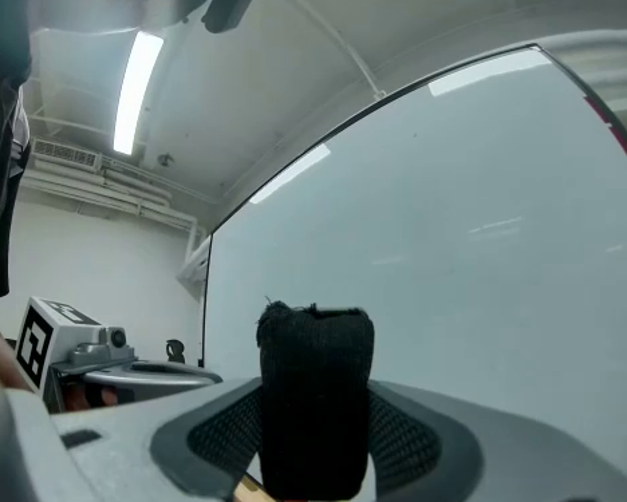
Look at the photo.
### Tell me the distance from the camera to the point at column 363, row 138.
429 mm

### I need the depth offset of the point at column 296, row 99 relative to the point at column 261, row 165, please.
-635 mm

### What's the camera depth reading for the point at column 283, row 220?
549 mm

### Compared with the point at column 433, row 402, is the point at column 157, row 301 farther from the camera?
yes

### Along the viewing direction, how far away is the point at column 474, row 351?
189 mm

